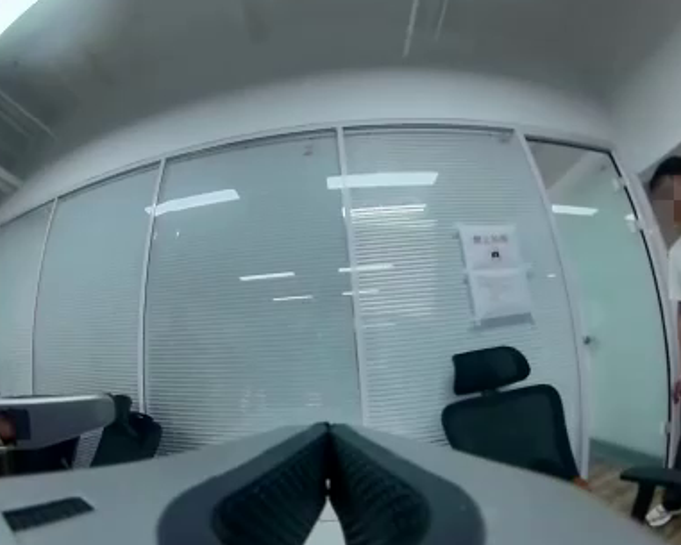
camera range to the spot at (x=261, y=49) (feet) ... 5.6
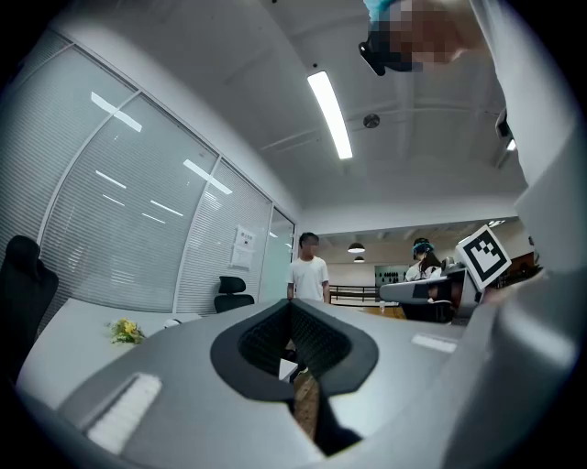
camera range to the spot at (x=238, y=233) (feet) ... 5.2
